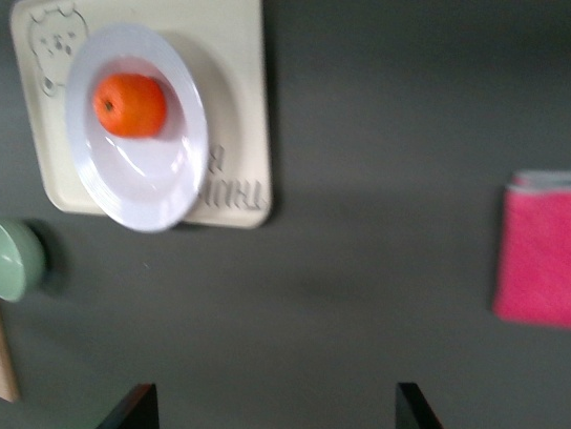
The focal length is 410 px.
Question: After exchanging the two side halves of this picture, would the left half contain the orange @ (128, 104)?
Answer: No.

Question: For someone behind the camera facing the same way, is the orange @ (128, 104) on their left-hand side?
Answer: Yes.

